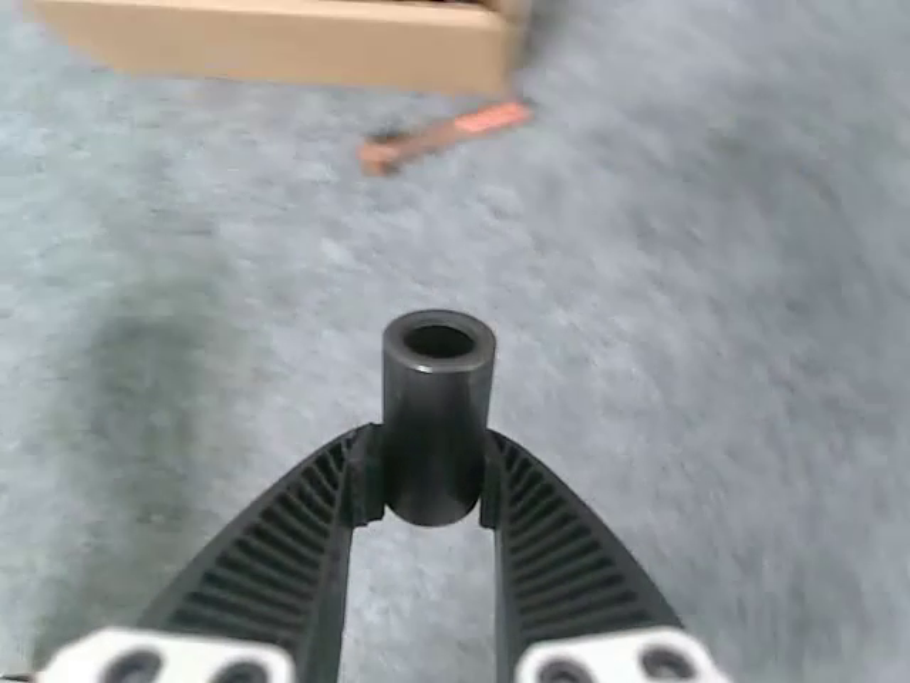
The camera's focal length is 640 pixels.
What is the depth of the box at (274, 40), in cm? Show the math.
True size ≈ 18.4 cm
Endpoints: (56, 30), (514, 52)
Size in the image = √((514 - 56)² + (52 - 30)²) = 459 px
Depth = focal length · true size / size in the image = 640 · 18.4 / 459 = 25.7 cm
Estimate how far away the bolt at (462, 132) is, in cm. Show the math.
True size ≈ 7.7 cm
Endpoints: (361, 160), (532, 114)
Size in the image = √((532 - 361)² + (160 - 114)²) = 177 px
Depth = focal length · true size / size in the image = 640 · 7.7 / 177 = 27.8 cm
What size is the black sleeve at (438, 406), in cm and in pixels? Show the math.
True size ≈ 4.1 cm
Endpoints: (438, 310), (438, 525)
Size in the image = 525 - 310 = 215 px
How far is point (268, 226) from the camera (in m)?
0.292
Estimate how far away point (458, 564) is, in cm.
28.4
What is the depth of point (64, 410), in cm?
30.0
